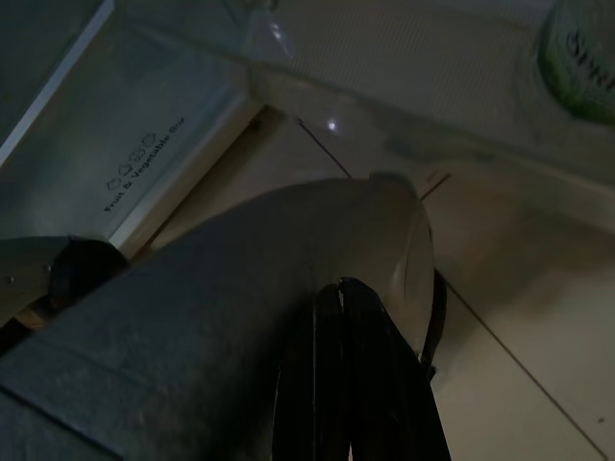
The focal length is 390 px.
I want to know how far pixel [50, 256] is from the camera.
Around 14in.
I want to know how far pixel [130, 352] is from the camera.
Around 3in.
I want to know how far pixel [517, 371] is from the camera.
Around 19in.
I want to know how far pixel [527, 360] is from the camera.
Around 19in.
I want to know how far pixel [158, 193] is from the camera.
Around 22in.
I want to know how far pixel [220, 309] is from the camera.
Around 3in.
